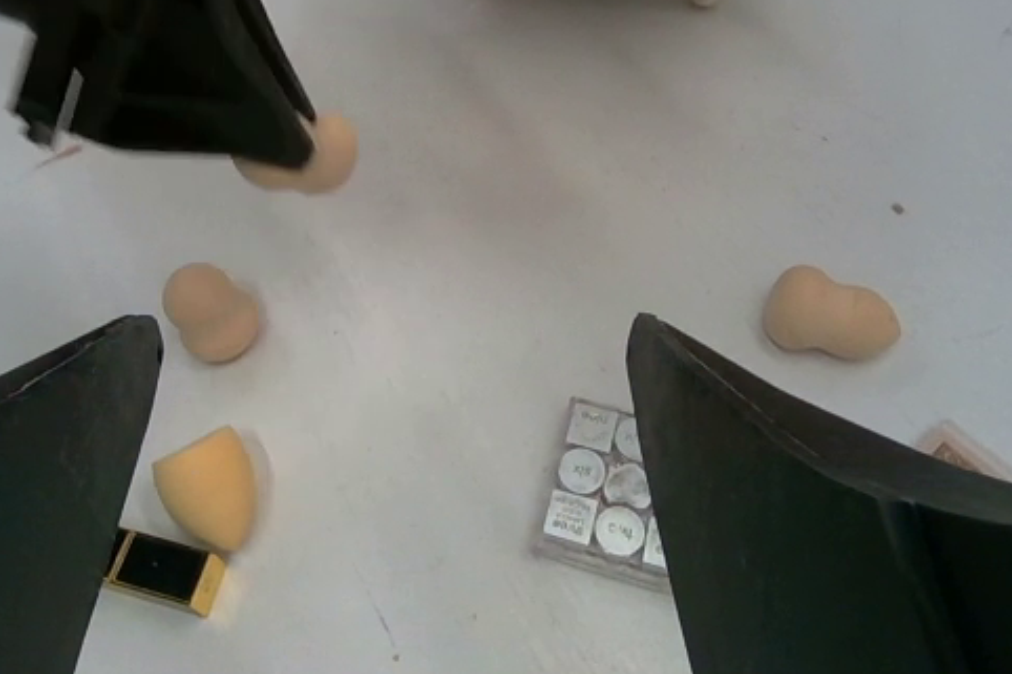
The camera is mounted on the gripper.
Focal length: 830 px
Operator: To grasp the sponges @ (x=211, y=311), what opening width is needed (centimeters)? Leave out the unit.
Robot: 5
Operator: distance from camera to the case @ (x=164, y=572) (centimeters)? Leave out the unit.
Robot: 33
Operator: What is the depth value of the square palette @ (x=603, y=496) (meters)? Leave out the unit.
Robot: 0.35
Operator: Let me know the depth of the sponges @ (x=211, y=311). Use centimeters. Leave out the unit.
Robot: 38
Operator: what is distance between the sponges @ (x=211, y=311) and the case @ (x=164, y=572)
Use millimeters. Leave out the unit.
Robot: 114
